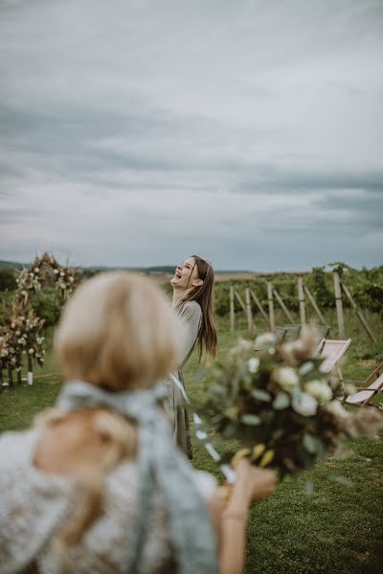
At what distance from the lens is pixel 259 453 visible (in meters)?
1.72

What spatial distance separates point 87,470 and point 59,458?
10cm

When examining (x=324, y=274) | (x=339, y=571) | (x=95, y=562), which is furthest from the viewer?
(x=324, y=274)

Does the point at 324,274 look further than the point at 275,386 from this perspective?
Yes

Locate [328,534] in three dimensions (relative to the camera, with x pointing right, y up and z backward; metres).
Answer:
(1.24, -2.23, -3.96)

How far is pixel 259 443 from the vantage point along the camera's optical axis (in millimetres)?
1752

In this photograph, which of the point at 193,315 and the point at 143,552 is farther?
the point at 193,315

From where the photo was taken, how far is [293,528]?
4098 mm

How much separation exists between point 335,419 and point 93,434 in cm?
99

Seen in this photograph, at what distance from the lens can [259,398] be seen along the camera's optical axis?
1738mm

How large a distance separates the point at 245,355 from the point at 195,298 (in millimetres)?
2206

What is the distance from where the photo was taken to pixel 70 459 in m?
1.18

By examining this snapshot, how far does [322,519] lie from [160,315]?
3.90m

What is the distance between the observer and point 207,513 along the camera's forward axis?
1.24 m

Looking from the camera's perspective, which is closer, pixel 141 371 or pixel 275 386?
pixel 141 371

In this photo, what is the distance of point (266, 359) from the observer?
1882 millimetres

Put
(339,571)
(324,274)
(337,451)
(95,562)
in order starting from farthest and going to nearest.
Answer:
(324,274)
(339,571)
(337,451)
(95,562)

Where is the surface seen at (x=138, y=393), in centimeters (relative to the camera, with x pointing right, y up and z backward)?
(-15, -31, -127)

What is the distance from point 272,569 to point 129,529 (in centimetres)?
296

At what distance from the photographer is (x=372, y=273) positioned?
55.9 feet

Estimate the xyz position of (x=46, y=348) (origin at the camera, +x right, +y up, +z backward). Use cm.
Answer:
(-538, -229, -1630)

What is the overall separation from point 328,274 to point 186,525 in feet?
58.8

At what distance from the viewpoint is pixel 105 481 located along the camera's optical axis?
1.15 metres
